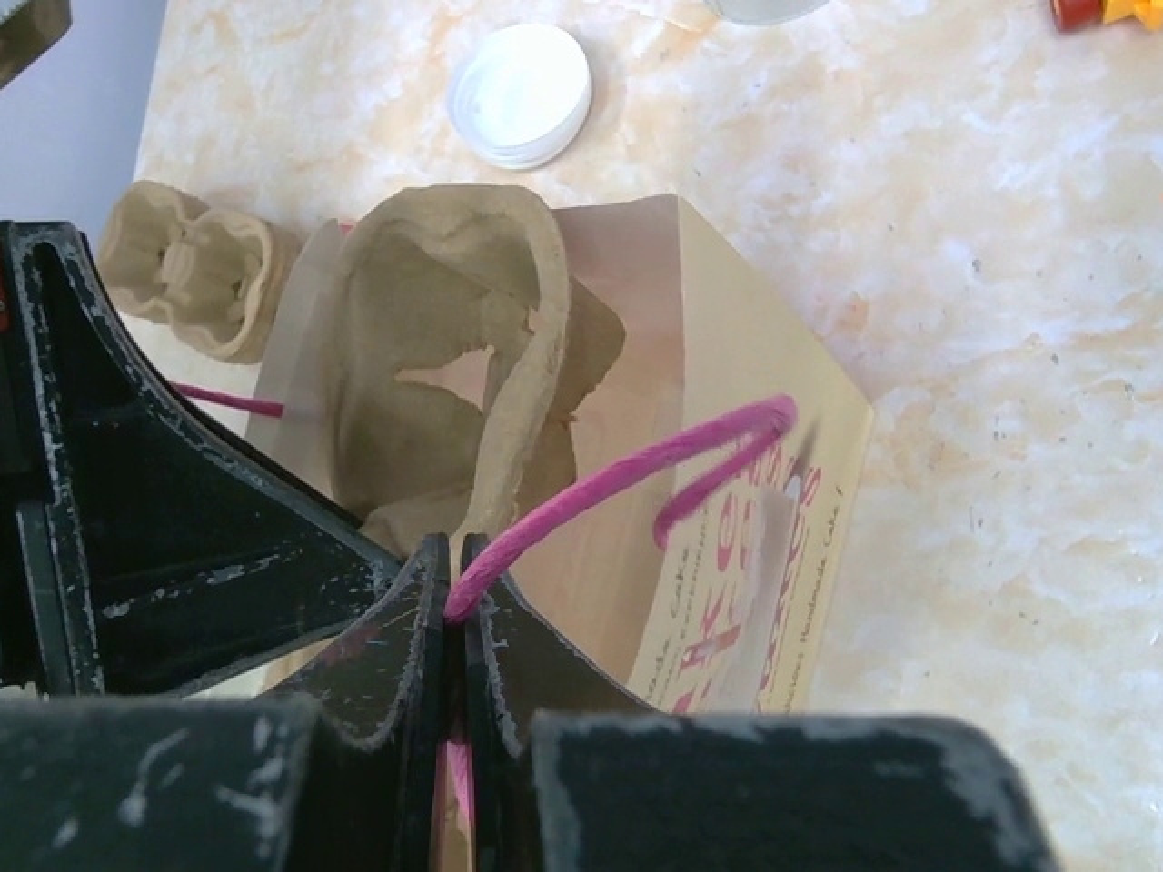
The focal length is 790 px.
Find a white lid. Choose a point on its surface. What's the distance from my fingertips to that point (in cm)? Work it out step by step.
Where the fingertips would meet: at (459, 550), depth: about 14.9 cm
White lid: at (520, 91), depth: about 50.5 cm
Ahead = object depth - fingertip depth = 50.5 - 14.9 = 35.6 cm
Right of the fingertips: about 3.0 cm
Down from the fingertips: about -24.6 cm
Straight-line distance = sqrt(ahead^2 + right^2 + down^2) = sqrt(35.6^2 + 3.0^2 + (-24.6)^2) = 43.4 cm
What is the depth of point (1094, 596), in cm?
33.4
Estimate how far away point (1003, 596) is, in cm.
35.1
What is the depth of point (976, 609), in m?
0.356
